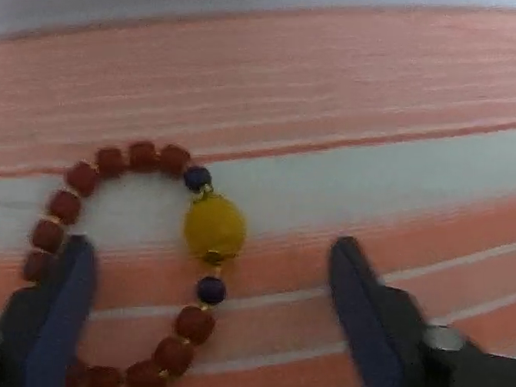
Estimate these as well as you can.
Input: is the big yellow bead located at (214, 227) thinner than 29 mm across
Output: yes
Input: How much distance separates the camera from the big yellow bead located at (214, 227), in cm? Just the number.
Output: 12
